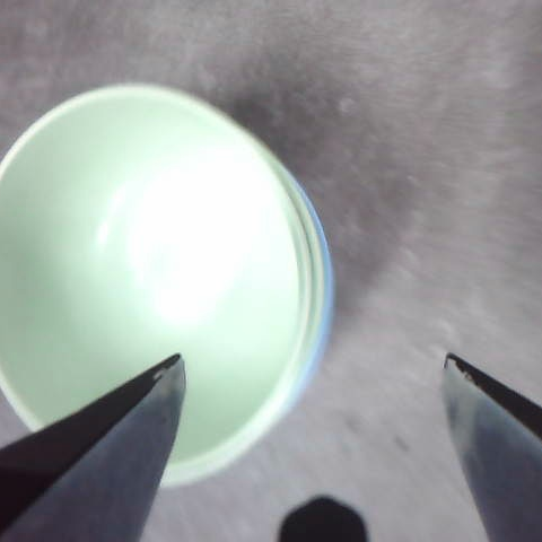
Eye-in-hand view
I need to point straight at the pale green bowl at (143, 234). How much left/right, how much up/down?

left by 8.1 cm, then up by 0.0 cm

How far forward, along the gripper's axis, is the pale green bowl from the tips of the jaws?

~11.7 cm

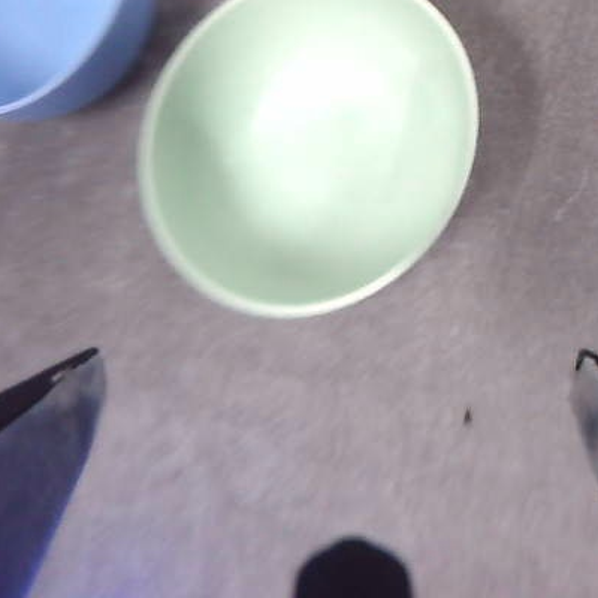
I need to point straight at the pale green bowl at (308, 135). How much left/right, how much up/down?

left by 1.5 cm, then up by 0.5 cm

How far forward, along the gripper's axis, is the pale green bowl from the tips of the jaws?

~18.7 cm

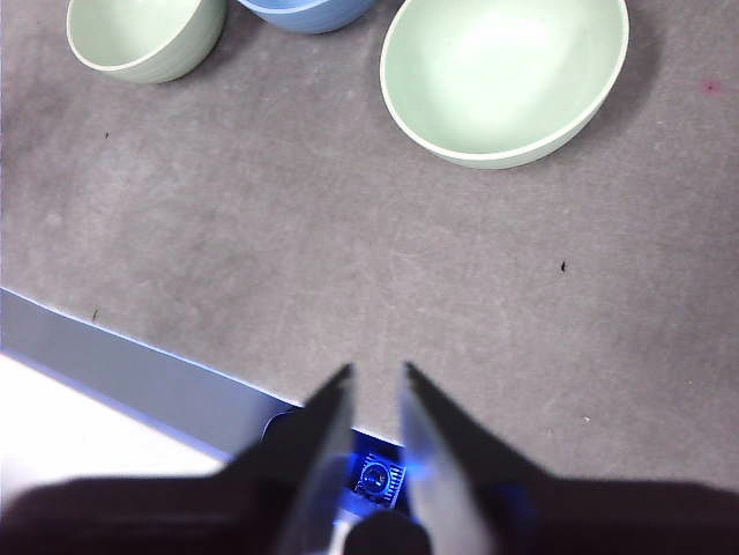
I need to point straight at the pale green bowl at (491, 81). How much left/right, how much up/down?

right by 7.4 cm, then up by 6.7 cm

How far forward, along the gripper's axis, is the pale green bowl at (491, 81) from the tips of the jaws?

~24.9 cm

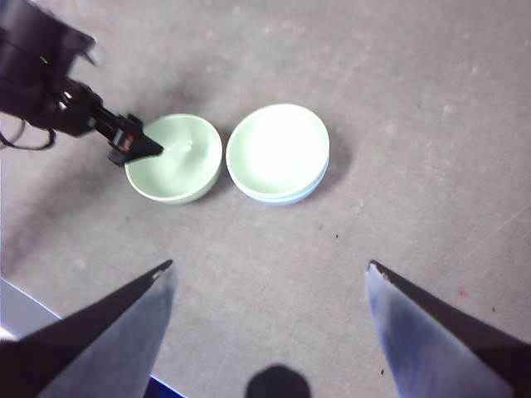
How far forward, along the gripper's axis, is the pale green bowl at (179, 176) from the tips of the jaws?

~40.8 cm

